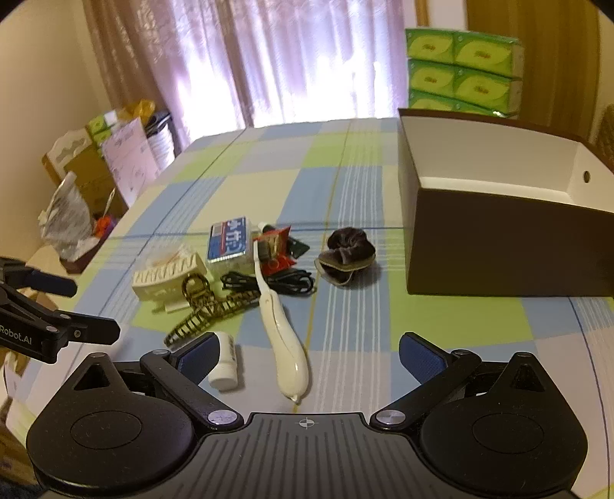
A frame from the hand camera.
For this image, is the spot at x=219, y=285 less than 10 centimeters away from the camera? -> no
Find the depth of the spot at x=479, y=57. (in cm) Roughly is fine. Number only. -> 37
What's the distance to the spot at x=393, y=205 from the camera position? (in cm) Roughly is fine. Number only. -> 38
